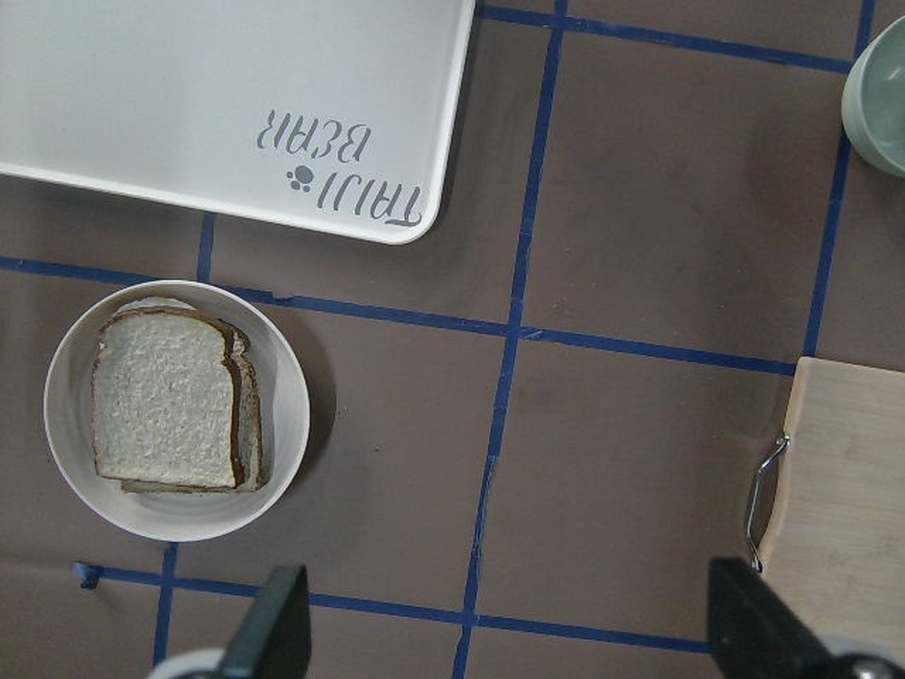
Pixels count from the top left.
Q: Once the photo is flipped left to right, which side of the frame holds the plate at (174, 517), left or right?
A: right
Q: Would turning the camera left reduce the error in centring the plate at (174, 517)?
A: yes
